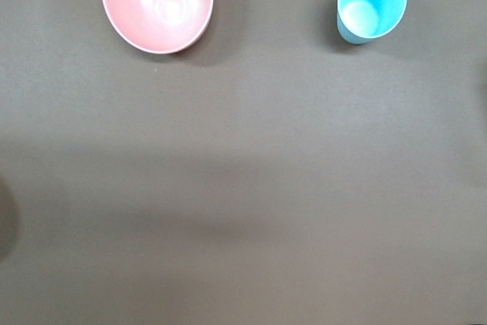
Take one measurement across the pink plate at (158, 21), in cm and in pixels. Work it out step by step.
Real size ≈ 12.3 cm
Edges: (111, 21), (209, 21)
Size in the image = 209 - 111 = 98 px
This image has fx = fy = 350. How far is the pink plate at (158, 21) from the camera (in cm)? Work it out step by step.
Depth = focal length * real size / size in the image = 350 * 12.3 / 98 = 43.9 cm
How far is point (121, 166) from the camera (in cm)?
52.5
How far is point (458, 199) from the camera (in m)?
0.519
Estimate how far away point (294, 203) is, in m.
0.529
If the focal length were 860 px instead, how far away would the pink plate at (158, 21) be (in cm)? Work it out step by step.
Depth = focal length * real size / size in the image = 860 * 12.3 / 98 = 107.9 cm
